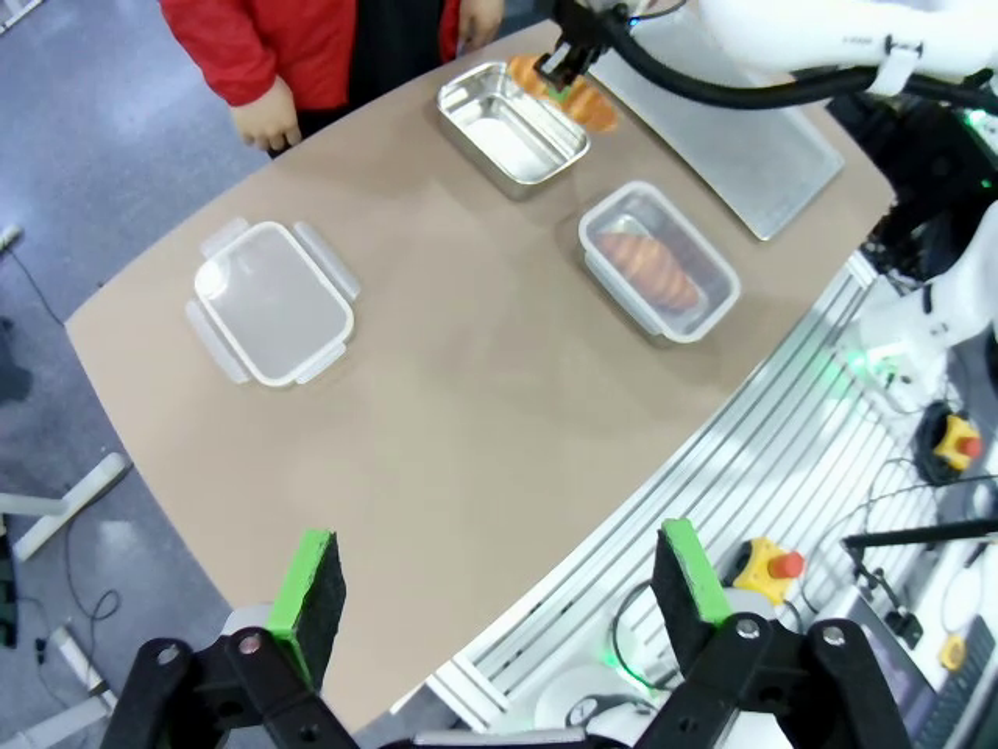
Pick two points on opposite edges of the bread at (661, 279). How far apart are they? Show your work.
Actual size ≈ 12.8 cm
Edges: (618, 233), (688, 308)
Size in the image = sqrt((688 - 618)^2 + (308 - 233)^2) = 103 px
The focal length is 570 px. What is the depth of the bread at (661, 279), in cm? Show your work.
Distance from the camera = focal length * actual size / size in the image = 570 * 12.8 / 103 = 70.8 cm
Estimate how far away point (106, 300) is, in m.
0.571
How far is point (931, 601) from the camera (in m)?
0.732
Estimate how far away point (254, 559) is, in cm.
53.6
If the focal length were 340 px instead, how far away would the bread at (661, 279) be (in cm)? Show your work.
Distance from the camera = focal length * actual size / size in the image = 340 * 12.8 / 103 = 42.3 cm
